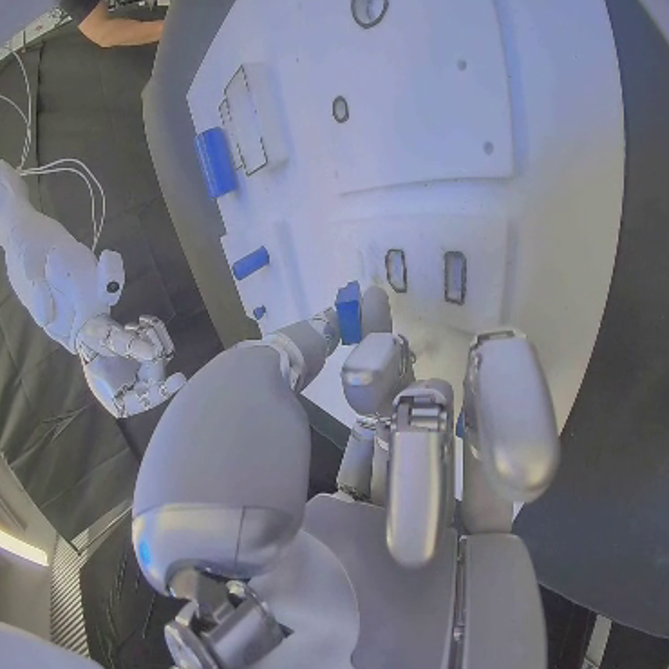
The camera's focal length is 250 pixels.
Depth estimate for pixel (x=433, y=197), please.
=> 118mm.
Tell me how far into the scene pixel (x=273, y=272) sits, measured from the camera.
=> 248mm.
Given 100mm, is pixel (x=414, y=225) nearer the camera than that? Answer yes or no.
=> No.
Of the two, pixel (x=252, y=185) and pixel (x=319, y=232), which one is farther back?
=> Pixel (x=252, y=185).
